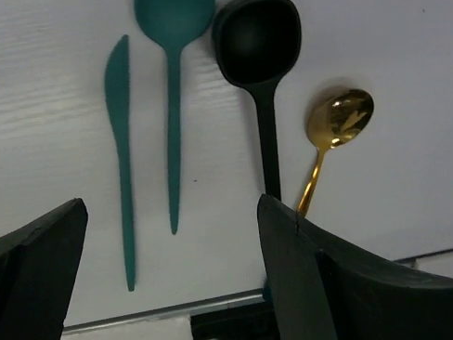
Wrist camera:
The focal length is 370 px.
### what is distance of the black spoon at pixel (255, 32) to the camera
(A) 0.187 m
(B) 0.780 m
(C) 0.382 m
A

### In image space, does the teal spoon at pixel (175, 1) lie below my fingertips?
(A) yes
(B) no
B

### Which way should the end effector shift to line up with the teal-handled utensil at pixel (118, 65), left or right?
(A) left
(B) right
A

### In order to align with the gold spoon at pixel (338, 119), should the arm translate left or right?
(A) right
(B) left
A

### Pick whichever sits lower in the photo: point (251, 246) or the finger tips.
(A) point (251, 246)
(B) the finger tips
A

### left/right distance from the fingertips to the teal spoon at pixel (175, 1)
right by 0.001 m

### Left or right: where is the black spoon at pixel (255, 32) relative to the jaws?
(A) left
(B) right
B

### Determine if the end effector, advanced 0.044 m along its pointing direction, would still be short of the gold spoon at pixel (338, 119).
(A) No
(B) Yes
B

